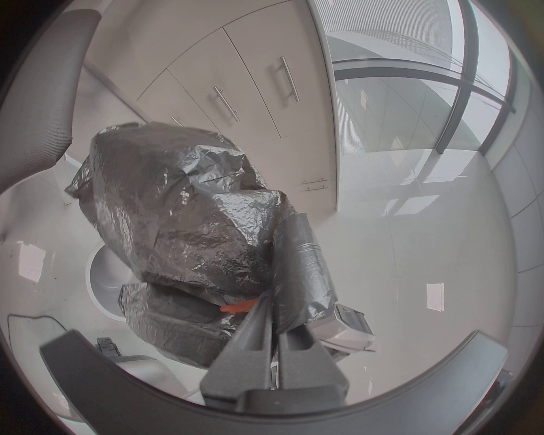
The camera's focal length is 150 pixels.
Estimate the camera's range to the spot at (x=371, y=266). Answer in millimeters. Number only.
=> 879
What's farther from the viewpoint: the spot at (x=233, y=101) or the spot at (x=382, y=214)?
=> spot at (x=382, y=214)
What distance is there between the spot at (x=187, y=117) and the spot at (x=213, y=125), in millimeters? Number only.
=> 114
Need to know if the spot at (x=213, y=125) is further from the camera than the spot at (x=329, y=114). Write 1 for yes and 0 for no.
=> 1
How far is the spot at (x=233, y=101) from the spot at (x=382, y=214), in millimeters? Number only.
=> 1181
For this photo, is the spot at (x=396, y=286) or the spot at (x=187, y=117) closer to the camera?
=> spot at (x=187, y=117)
